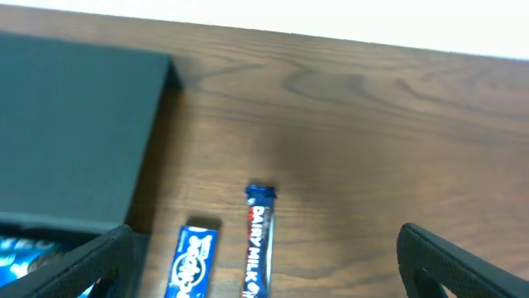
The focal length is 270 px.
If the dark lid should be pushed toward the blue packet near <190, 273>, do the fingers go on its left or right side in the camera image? Left.
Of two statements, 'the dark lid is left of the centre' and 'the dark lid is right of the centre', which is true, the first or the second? The first.
